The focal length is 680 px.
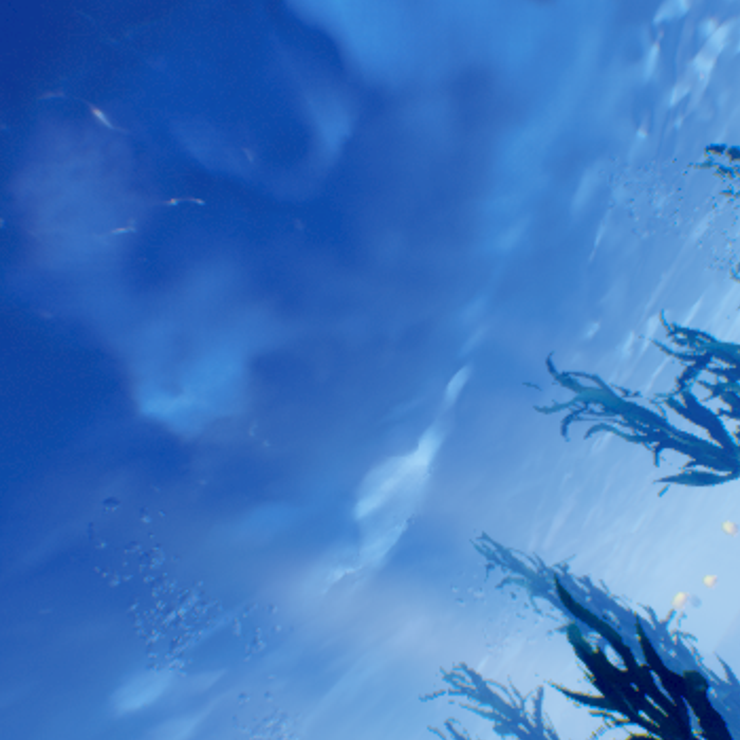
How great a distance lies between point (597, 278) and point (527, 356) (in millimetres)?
2694

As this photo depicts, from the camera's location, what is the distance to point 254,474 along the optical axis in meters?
11.6

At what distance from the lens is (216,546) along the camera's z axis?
11854mm

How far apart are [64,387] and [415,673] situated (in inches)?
711

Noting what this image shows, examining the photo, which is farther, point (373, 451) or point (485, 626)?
point (485, 626)

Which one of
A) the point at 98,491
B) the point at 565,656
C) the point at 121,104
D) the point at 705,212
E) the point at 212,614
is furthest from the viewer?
the point at 565,656

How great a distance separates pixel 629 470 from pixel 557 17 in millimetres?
21083

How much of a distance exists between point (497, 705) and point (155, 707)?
7.43 m

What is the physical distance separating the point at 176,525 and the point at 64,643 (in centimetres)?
242

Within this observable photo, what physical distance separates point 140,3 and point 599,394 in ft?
19.9

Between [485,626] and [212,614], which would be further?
[485,626]

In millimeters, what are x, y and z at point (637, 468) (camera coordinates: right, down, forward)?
(11893, 4410, 28621)

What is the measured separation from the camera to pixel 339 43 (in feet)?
28.7

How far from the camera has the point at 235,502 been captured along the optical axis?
1161cm

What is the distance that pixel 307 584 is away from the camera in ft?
47.8

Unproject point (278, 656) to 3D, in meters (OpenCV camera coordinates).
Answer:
(-2.08, 6.67, 15.27)

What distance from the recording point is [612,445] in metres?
24.4

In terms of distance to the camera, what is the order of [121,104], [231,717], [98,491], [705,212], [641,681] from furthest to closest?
1. [705,212]
2. [231,717]
3. [98,491]
4. [121,104]
5. [641,681]

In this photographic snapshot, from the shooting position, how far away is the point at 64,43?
6867 millimetres

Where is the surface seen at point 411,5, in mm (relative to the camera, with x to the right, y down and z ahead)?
(588, -4591, 9170)

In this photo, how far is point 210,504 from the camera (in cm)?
1122

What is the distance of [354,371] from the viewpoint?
1203 centimetres

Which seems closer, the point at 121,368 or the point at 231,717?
the point at 121,368
